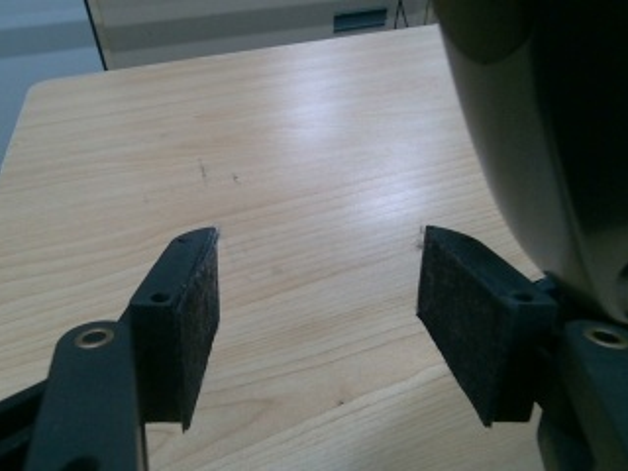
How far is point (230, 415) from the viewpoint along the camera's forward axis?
0.543 ft

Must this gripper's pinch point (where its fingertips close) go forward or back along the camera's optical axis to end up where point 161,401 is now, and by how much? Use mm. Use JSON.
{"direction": "back", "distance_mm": 40}

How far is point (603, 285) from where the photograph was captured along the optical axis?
0.108 meters

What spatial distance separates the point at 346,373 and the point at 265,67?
405 mm

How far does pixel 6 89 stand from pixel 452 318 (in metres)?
1.510

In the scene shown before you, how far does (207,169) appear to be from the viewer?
12.26 inches

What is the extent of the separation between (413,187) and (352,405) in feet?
0.547

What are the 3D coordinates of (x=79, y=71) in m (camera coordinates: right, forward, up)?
(-0.723, 1.246, 0.506)

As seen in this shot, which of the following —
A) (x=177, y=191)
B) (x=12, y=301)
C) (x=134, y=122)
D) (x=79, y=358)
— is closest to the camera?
(x=79, y=358)

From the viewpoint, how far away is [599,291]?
3.92 inches

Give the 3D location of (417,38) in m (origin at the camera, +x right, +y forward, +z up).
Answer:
(0.135, 0.575, 0.261)

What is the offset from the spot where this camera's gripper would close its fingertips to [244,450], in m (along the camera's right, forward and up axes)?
(-0.025, 0.041, -0.072)

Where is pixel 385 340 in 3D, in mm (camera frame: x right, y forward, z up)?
(32, 196, -47)

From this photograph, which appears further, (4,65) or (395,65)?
(4,65)

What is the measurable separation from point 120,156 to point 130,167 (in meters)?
0.024

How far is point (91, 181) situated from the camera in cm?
29.8

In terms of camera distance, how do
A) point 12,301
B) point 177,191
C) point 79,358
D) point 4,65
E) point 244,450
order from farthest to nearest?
point 4,65
point 177,191
point 12,301
point 244,450
point 79,358

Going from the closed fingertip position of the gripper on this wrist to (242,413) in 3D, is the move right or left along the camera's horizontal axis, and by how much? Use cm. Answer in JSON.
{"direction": "left", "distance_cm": 2.8}

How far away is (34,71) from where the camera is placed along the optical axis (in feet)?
3.900

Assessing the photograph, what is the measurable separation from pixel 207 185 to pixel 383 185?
12.2 centimetres

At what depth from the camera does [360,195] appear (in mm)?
287

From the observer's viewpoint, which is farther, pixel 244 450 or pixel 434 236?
pixel 244 450

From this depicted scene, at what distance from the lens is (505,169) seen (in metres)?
0.112

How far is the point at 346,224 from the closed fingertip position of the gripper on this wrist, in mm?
149

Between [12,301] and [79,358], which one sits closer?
[79,358]

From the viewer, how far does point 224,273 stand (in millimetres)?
227
